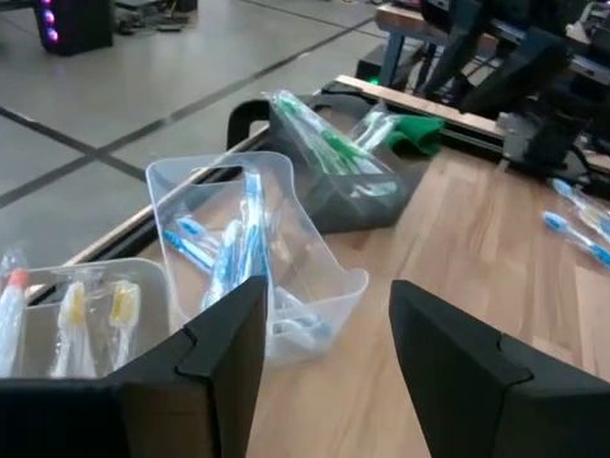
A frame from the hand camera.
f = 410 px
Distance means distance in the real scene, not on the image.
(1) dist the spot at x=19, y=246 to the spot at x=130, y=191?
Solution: Around 1.7ft.
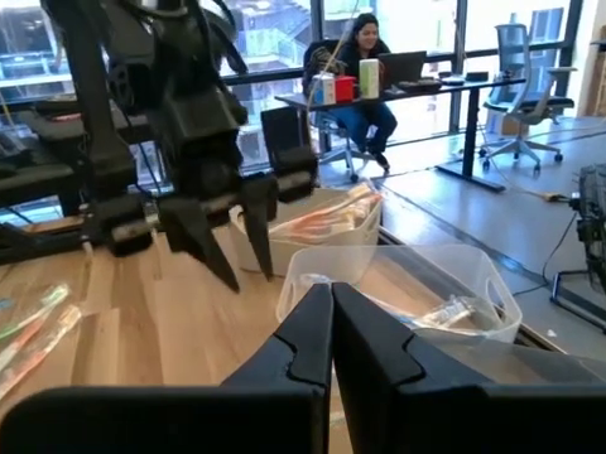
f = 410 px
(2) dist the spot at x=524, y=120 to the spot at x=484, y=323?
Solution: Around 11.5ft.
